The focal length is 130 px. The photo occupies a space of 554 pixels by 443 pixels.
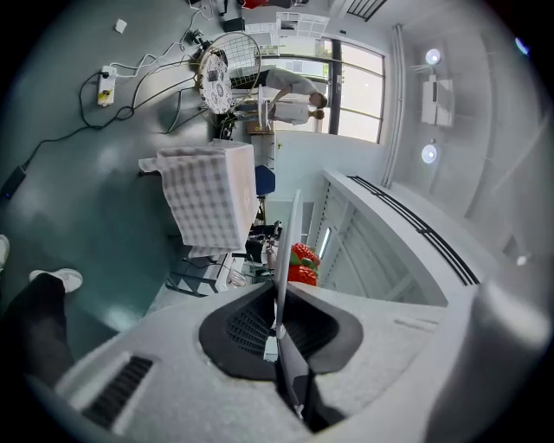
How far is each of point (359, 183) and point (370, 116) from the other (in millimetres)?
2593

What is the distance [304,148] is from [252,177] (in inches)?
138.54

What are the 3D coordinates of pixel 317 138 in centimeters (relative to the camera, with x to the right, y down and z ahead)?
(125.9, -254.3, 368.0)

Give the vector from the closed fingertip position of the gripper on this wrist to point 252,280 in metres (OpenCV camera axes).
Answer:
(-1.002, 2.397, 4.698)

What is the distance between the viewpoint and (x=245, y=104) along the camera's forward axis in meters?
2.097

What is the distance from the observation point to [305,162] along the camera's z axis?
409.6 cm

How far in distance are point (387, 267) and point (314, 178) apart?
140.38 inches

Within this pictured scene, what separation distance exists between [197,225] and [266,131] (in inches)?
133.75

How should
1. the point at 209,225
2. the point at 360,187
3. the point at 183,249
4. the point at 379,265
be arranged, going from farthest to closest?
the point at 360,187, the point at 379,265, the point at 183,249, the point at 209,225

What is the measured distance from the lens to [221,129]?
1.506m

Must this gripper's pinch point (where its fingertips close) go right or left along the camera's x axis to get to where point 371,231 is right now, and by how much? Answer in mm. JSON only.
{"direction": "right", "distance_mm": 1767}

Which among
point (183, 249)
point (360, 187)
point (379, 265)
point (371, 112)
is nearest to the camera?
point (183, 249)

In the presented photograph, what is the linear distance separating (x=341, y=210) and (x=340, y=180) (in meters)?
0.831

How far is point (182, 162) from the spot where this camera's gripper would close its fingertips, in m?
0.723

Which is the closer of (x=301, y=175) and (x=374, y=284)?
(x=374, y=284)

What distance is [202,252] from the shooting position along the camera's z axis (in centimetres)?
86.4

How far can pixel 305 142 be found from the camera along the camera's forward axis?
3750 millimetres

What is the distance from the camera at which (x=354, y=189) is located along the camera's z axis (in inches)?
100.80

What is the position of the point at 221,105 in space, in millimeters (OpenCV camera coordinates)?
(-380, -767, 673)

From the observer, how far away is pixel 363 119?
337.9 centimetres

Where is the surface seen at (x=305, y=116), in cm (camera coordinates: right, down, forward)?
(52.0, -194.0, 207.2)

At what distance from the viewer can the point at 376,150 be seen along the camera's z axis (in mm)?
3711

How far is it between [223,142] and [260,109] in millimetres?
641

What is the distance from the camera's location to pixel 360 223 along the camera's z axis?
253.2 cm

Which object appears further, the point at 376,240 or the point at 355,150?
the point at 355,150

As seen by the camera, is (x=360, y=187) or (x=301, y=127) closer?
(x=360, y=187)

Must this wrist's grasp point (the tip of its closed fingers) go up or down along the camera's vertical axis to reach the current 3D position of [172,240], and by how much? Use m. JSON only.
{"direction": "down", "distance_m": 0.135}
